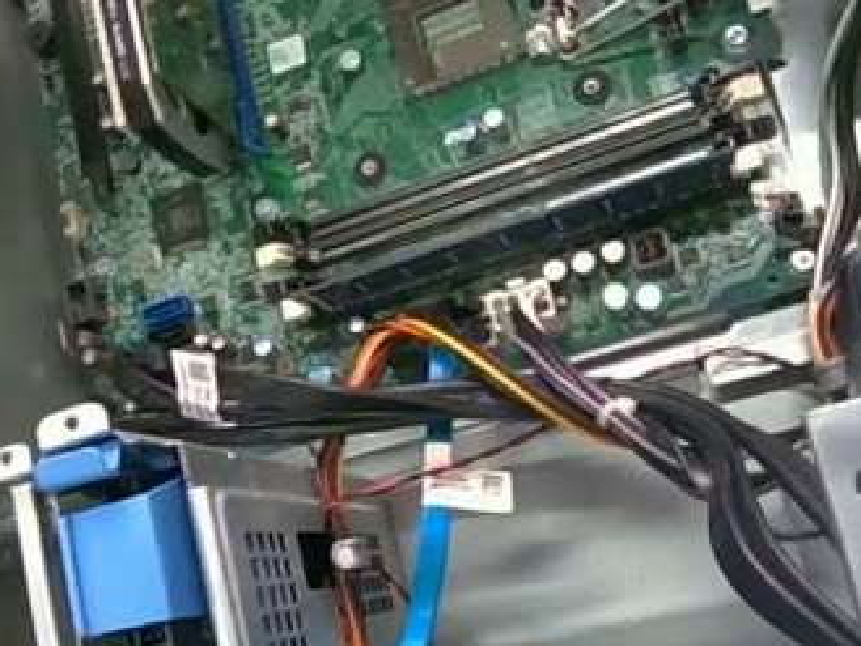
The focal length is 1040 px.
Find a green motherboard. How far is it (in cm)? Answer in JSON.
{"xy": [359, 82], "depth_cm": 35.6}
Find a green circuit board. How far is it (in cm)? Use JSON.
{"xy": [383, 1], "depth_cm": 35.3}
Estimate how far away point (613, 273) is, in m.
0.319
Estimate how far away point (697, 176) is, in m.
0.296
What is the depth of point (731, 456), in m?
0.236
